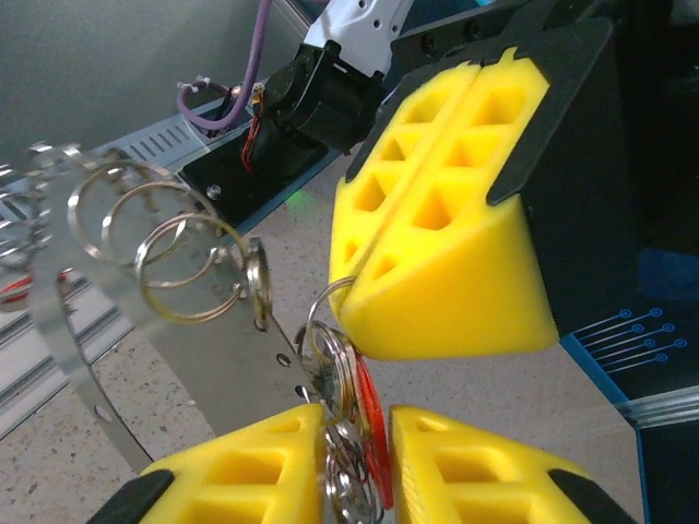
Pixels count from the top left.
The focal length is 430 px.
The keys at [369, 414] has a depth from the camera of 9cm.
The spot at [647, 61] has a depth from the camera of 8cm.
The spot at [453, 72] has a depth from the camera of 10cm.
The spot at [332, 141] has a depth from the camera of 38cm.
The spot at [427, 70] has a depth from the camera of 11cm.
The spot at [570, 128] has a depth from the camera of 7cm.
